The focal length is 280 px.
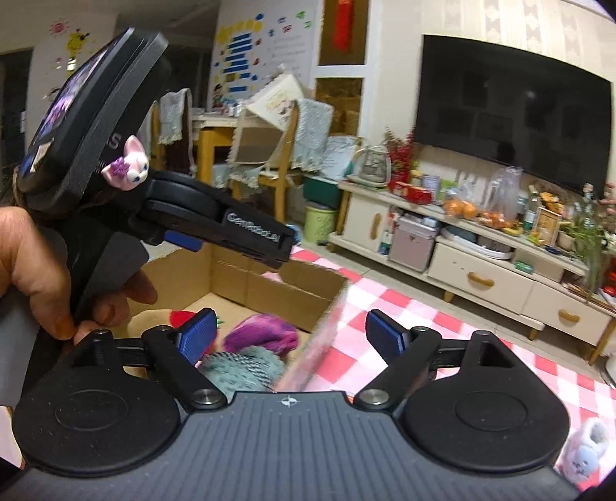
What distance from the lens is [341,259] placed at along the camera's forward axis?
158.5cm

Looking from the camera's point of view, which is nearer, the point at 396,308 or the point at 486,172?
the point at 396,308

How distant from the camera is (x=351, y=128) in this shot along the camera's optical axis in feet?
5.870

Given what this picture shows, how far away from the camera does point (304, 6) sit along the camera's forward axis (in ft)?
5.628

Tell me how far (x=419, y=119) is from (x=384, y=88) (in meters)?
0.327

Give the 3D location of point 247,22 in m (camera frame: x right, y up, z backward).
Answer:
(-0.440, 2.164, -2.187)

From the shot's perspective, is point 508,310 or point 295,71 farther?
point 295,71

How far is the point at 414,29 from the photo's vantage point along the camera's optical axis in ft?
4.066

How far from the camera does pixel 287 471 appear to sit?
0.124 feet

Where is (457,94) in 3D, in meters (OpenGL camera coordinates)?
(0.863, 0.774, -1.169)

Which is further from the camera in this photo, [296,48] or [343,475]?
[296,48]

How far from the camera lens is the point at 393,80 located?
144.6cm

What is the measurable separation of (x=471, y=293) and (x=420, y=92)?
3.567 ft

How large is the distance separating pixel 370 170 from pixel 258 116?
2.282 feet

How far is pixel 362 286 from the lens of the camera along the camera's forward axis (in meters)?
0.510

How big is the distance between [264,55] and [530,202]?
7.559 feet

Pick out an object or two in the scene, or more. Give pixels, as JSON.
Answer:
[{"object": "small white-blue plush", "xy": [585, 455]}]

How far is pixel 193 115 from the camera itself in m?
1.537
